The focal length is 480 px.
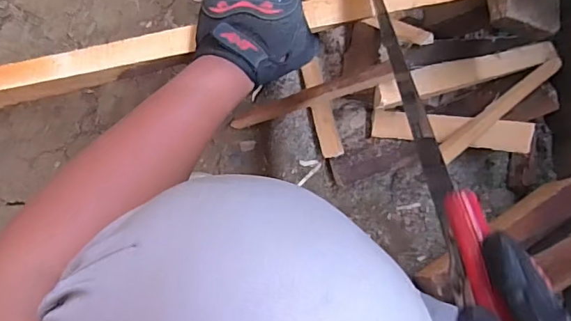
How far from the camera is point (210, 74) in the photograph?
0.399 metres

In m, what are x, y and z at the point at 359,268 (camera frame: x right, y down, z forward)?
(0.023, 0.035, 0.163)

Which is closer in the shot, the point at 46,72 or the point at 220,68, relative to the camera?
the point at 220,68

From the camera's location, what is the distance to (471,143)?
665mm

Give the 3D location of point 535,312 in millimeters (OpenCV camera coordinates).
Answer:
(124, 77, 264)

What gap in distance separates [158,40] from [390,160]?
1.154 ft

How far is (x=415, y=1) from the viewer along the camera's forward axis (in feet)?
1.547

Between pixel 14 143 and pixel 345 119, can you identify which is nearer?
pixel 14 143

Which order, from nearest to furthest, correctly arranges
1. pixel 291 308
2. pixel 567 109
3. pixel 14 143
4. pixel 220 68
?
pixel 291 308 → pixel 220 68 → pixel 14 143 → pixel 567 109

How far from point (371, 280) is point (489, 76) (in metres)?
0.579

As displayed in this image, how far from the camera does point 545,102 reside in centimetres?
72.9

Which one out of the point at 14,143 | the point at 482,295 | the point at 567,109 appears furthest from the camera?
the point at 567,109

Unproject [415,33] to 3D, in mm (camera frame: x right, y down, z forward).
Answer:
(141, -143, 551)

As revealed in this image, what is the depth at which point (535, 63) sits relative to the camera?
71.7cm

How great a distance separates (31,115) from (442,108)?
0.557 meters

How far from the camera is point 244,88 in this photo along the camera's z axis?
16.22 inches

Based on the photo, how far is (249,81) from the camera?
41.5 cm

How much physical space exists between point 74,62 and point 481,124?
1.689 ft

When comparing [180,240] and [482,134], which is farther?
[482,134]

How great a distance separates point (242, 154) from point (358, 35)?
0.792ft

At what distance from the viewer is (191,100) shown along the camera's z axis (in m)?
0.389

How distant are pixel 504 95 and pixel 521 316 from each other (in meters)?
0.494

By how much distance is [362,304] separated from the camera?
0.153 m
